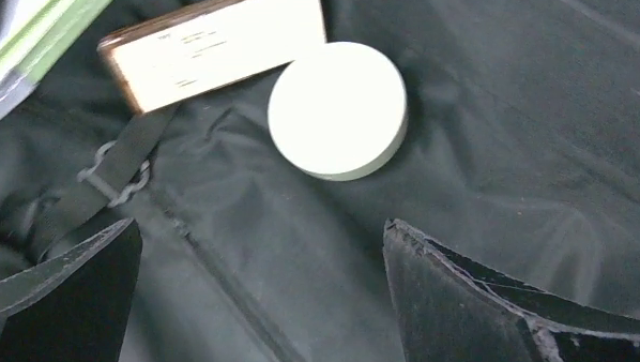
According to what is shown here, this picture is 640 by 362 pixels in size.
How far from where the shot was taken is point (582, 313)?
0.265 feet

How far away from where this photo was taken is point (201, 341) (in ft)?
0.890

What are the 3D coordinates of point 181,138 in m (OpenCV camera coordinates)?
(-0.092, -0.028, 0.297)

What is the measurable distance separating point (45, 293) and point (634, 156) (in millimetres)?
219

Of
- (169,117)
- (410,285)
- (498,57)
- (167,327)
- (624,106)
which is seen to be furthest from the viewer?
(169,117)

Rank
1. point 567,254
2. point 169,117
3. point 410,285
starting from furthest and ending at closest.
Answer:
point 169,117 > point 567,254 > point 410,285

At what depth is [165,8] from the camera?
0.259m

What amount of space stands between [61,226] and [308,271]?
167mm

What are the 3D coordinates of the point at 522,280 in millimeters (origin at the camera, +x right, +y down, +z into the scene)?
(100, 50, 245)

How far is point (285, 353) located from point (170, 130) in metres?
0.158

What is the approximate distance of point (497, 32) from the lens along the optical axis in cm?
21.1

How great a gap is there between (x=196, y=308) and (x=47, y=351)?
0.672ft

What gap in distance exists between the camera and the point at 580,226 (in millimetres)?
236

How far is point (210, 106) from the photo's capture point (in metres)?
0.292

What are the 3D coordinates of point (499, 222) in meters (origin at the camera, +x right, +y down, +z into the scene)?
(0.092, 0.021, 0.253)

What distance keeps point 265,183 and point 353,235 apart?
6.1cm

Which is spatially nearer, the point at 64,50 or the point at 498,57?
the point at 498,57

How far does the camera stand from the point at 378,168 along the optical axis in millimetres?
273

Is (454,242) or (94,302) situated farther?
(454,242)

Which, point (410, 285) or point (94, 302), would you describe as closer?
point (94, 302)

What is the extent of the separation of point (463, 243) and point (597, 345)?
0.203m

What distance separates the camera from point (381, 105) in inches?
9.86

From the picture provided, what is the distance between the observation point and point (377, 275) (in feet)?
0.851
